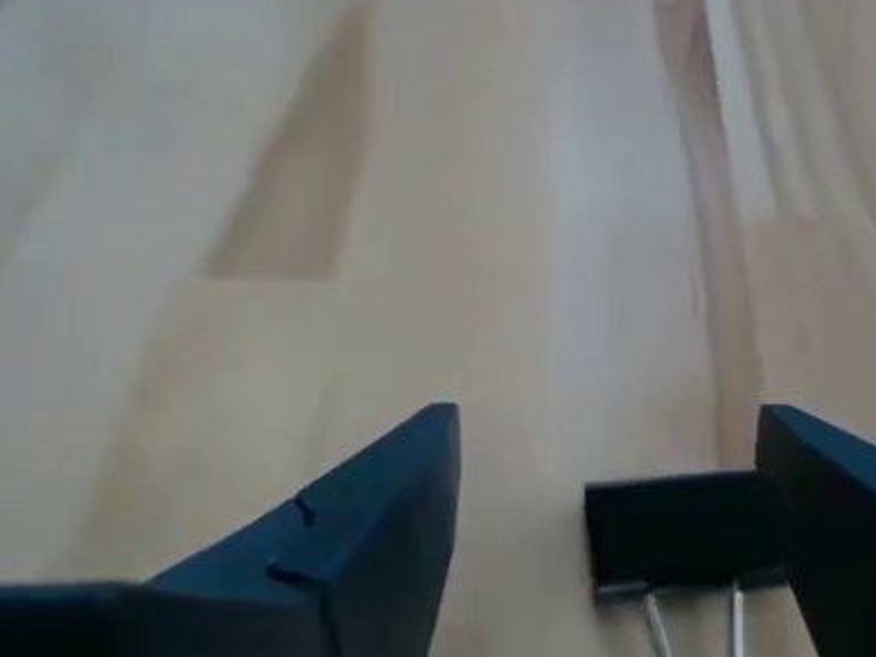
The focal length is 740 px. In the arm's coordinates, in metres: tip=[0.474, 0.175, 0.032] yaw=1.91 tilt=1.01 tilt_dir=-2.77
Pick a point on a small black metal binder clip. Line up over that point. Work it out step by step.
Small black metal binder clip: at (682, 533)
Going straight down, the gripper lands at: (619, 486)
Gap right in the image: about 0.010 m
Gap up in the image: about -0.007 m
Image right, in the arm's axes = (cos(yaw), sin(yaw)) = (cos(1.91), sin(1.91)) = (-0.333, 0.943)
Image up, in the arm's axes = (-sin(yaw), cos(yaw)) = (-0.943, -0.333)
Move = gap right * image right + gap up * image up = 0.010 * (-0.333, 0.943) + (-0.007) * (-0.943, -0.333) = (0.003, 0.012) m
Goal = tip + move = (0.474, 0.175) + (0.003, 0.012) = (0.477, 0.187) m
Distance to move = sqrt(0.003^2 + 0.012^2) = 0.012 m
Lined up before the move (within 0.02 m)? 0.012 < 0.02, so yes
